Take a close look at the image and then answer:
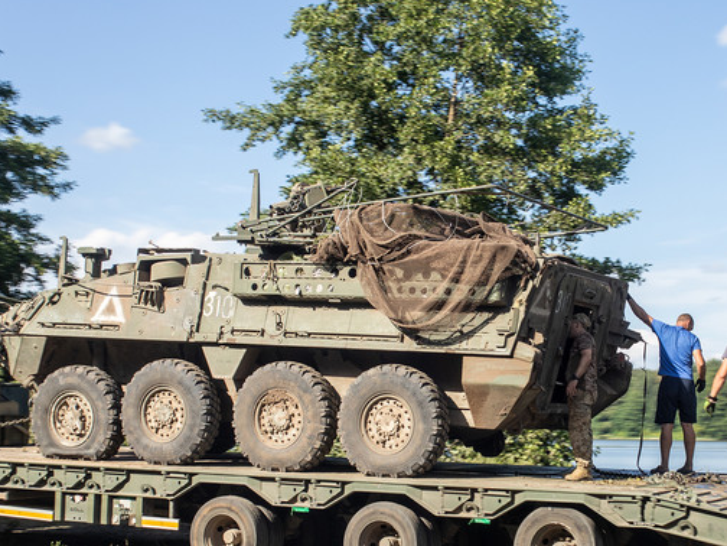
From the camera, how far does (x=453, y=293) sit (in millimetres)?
11963

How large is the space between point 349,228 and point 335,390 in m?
1.75

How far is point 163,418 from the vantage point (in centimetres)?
1351

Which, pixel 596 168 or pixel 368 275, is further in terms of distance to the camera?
pixel 596 168

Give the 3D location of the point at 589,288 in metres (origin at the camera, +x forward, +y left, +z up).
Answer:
(12.93, -2.35, -0.16)

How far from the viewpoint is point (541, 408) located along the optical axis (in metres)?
12.6

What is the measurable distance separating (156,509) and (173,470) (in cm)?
54

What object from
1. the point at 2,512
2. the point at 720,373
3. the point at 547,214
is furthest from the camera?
the point at 547,214

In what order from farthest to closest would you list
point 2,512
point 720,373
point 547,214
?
point 547,214 > point 2,512 > point 720,373

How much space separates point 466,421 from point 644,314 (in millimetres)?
2452

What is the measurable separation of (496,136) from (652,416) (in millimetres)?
9254

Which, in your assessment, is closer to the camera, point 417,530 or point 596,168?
point 417,530

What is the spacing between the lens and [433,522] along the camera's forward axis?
12025 millimetres

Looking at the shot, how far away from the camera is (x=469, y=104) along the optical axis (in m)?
22.5

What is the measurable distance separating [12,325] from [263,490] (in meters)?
4.21

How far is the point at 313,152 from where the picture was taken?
23.0 m

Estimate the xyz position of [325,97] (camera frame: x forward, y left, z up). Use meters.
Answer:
(23.61, 0.69, 3.26)

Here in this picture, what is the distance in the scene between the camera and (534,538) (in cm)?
1130

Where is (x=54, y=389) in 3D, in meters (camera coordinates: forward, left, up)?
(14.20, 3.32, -1.26)

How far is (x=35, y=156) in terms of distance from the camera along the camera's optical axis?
2410 cm

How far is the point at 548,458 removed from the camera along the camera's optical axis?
934 inches

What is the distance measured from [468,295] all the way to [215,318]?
2.98m

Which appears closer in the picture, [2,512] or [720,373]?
[720,373]
